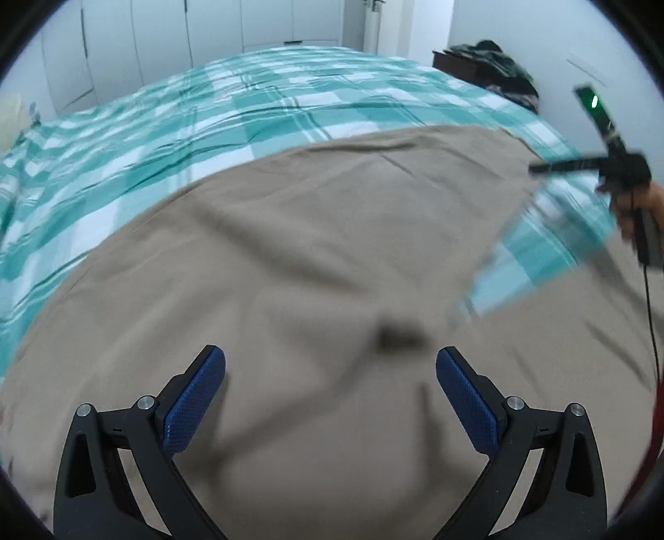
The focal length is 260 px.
Operator: Assess if the surface at column 394, row 489 is at a larger distance from the camera than the surface at column 231, row 77. Answer yes or no.
Robot: no
Operator: Compute the depth of the surface at column 137, row 322 in camera coordinates. Round it. Reply in plain English.
Robot: About 14 cm from the camera.
Operator: Please tell me the depth of the surface at column 203, row 433 as seen from the camera. Round it. Reply in plain English.
Robot: It's 10 cm away.
